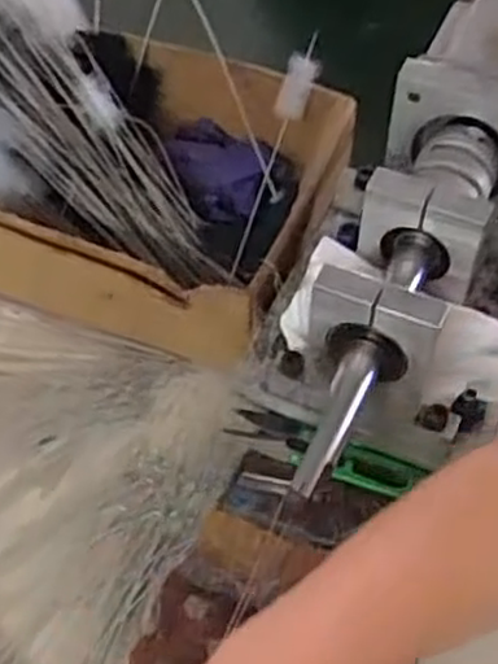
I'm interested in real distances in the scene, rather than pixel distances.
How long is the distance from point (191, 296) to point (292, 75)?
7.27 inches

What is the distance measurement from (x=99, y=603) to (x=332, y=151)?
317mm

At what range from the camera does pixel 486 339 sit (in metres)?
0.472

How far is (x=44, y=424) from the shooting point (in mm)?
568

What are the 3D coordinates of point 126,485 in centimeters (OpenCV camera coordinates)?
(-7.6, 9.5, 54.4)

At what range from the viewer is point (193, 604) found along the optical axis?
43.7cm

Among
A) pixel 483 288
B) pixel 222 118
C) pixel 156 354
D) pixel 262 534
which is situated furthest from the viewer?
pixel 222 118

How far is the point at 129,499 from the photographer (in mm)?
533

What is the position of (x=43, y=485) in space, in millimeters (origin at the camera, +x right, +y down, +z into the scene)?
(-128, 95, 544)

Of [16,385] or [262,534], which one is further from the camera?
[16,385]

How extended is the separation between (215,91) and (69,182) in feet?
0.467

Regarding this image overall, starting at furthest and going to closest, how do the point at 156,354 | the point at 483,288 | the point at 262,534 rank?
the point at 156,354 > the point at 483,288 > the point at 262,534

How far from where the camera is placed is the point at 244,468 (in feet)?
1.666

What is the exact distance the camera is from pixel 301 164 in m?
0.667

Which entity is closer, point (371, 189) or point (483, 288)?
point (371, 189)

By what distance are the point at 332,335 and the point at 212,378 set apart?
6.96 inches

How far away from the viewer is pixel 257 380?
49.8 cm

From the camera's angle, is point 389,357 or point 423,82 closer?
point 389,357

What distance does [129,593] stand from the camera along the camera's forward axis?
0.498m

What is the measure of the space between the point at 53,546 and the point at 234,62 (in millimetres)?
350

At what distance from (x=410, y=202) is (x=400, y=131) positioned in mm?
83

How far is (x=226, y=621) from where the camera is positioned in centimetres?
43.1

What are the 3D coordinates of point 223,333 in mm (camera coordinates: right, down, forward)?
(-16, 2, 551)
